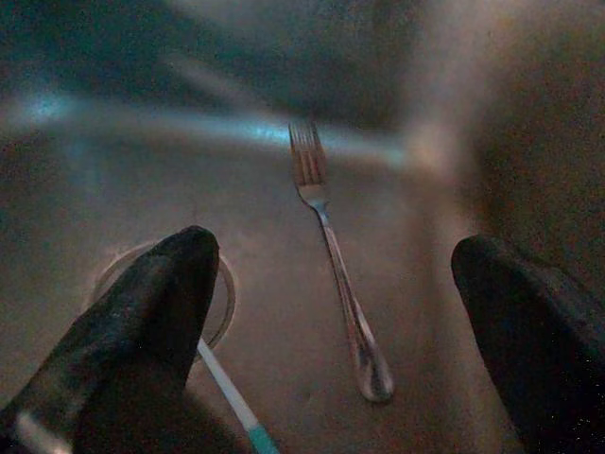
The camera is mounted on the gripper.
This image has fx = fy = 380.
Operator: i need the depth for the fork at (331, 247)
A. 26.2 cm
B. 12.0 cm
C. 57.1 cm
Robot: A
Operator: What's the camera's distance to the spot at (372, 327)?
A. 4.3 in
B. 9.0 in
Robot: B
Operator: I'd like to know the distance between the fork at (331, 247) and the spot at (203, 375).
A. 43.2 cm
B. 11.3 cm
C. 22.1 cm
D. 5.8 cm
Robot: B
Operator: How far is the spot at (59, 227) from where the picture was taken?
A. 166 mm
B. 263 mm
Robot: B
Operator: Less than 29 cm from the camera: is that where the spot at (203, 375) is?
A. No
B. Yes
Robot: B
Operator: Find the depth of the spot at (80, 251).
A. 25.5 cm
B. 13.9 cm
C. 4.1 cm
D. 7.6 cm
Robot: A
